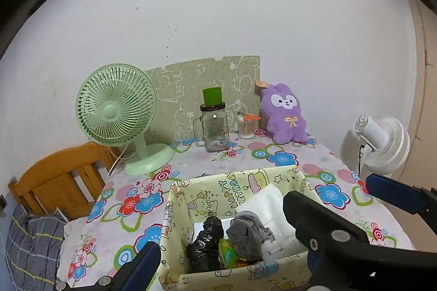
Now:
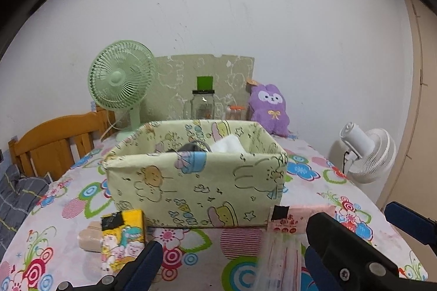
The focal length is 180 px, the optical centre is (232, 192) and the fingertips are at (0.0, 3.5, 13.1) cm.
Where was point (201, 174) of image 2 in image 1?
[271, 275]
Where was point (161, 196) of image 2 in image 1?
out of view
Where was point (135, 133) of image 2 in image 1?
[168, 212]
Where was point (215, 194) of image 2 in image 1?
[280, 280]
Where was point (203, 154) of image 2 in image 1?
[275, 265]
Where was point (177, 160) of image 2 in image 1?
[251, 276]
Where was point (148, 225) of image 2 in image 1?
out of view
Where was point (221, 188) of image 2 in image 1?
[286, 276]
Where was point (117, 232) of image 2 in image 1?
out of view
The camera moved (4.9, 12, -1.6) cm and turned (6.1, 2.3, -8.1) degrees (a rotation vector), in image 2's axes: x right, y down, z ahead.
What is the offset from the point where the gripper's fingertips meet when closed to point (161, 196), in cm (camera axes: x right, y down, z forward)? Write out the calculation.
In image 1: out of view, so can't triangulate
Estimated depth ~ 17.9 cm
Right of the camera ~ -7.5 cm
Down from the camera ~ 0.4 cm
From the fingertips = (right, down, depth) - fingertips = (-7.5, 0.4, 17.9) - (0.0, 3.5, 13.1) = (-7.5, -3.1, 4.8) cm
Is that point where the fingertips would close? no
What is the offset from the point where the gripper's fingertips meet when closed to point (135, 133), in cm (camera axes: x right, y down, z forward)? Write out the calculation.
In image 1: (168, 212)
Lens distortion: too large to triangulate
Estimated depth ~ 22.3 cm
Right of the camera ~ -14.1 cm
Down from the camera ~ -8.5 cm
From the fingertips = (right, down, depth) - fingertips = (-14.1, -8.5, 22.3) - (0.0, 3.5, 13.1) = (-14.1, -12.0, 9.2) cm
Is that point where the fingertips would close? no
